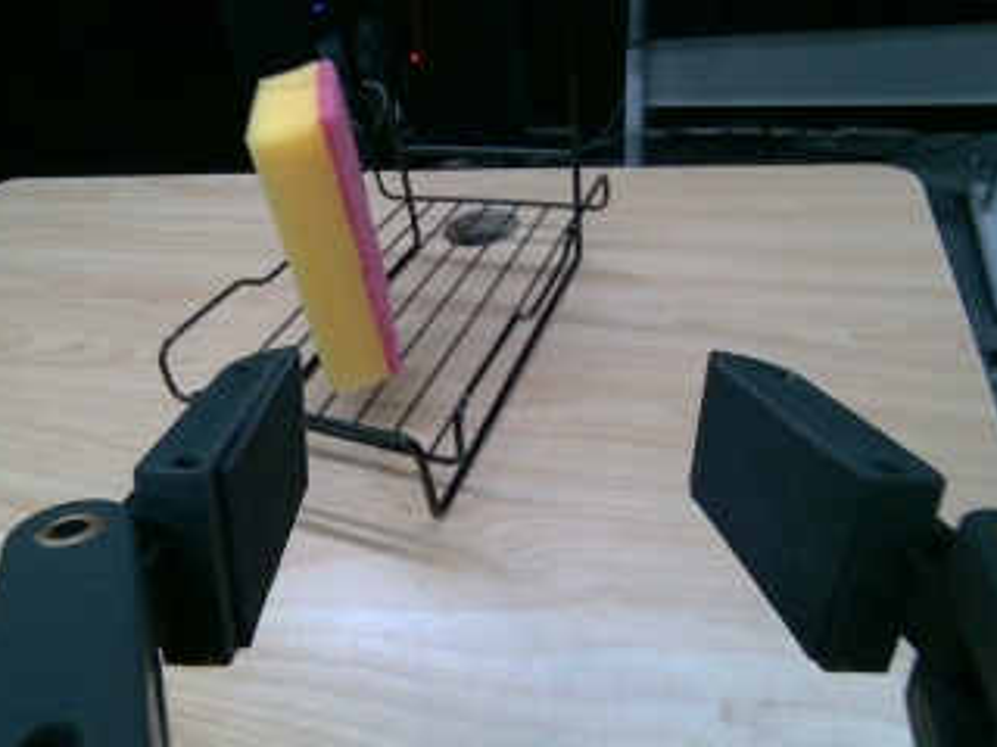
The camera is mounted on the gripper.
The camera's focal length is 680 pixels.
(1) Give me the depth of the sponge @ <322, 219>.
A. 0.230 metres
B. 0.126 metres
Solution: A
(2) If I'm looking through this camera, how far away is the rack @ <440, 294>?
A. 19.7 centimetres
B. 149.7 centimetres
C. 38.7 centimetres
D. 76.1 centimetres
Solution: C
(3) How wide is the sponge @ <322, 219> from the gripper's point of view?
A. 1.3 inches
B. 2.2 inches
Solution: A
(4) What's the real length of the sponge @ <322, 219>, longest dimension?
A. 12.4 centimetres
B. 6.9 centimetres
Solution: A
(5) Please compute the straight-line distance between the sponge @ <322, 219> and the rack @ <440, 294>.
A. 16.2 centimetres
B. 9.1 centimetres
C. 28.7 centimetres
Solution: A
